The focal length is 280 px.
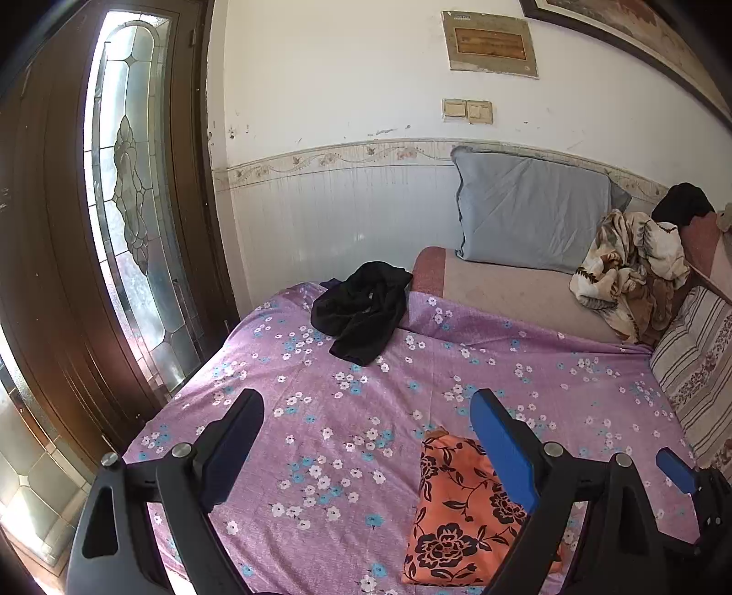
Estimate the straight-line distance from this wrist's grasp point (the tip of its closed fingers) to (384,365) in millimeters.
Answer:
585

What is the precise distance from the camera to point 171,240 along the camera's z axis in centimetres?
86.2

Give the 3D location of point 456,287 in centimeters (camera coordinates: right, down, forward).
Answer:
(25.8, -7.7, 76.3)

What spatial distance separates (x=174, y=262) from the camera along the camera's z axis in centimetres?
89.4

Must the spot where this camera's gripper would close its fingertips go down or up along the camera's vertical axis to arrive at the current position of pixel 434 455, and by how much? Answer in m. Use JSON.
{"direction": "down", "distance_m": 0.197}

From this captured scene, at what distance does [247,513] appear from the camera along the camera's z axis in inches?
13.63

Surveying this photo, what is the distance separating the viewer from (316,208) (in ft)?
3.398

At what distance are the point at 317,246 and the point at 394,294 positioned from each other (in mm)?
458

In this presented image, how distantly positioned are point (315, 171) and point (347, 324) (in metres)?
0.627

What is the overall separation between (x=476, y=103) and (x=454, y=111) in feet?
0.294

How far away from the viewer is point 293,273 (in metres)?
1.207

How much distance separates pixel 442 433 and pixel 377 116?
986mm

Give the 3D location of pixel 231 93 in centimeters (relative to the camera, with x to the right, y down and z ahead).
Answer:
(-59.8, -99.6, 85.8)

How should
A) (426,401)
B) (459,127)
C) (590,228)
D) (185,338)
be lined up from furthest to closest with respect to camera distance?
(185,338) > (459,127) > (590,228) > (426,401)

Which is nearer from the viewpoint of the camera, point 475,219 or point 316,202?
point 475,219

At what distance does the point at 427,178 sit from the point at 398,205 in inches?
5.73

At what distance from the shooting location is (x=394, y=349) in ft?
2.466

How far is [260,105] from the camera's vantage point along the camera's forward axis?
0.875 metres

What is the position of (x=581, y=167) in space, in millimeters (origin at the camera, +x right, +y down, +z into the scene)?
(712, -485, 622)

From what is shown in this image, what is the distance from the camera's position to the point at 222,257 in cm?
113.9

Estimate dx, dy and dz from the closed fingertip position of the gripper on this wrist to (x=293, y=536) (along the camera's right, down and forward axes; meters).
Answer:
(-0.108, 0.300, 0.187)

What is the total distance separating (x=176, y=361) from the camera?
0.937m

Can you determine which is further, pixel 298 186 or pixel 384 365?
pixel 298 186

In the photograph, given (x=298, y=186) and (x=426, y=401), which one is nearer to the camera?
(x=426, y=401)

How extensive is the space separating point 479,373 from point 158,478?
2.285ft

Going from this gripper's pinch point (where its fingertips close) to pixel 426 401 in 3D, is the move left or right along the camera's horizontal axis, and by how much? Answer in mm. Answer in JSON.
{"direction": "right", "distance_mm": 136}

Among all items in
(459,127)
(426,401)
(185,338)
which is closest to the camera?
(426,401)
